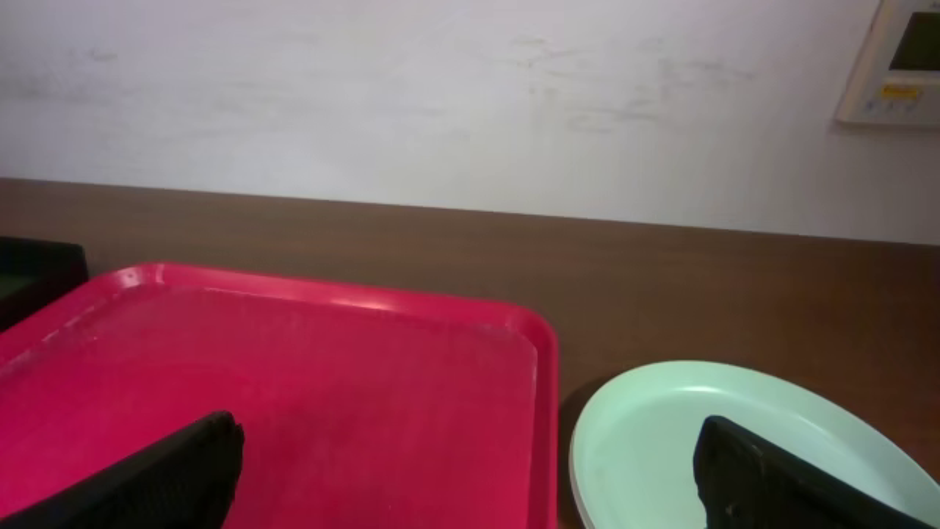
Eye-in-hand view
Input: The dark tray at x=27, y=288 sideways from the fingers: how far?
[A] right: 346 millimeters
[B] left: 346 millimeters
Output: B
Input: How far should the end effector advance along its axis to be level with the dark tray?
[A] 254 millimeters
[B] 553 millimeters
Output: A
Input: How far does the plate at x=644, y=413 sit from the gripper fingertips?
[A] 451 millimeters
[B] 250 millimeters
Output: B
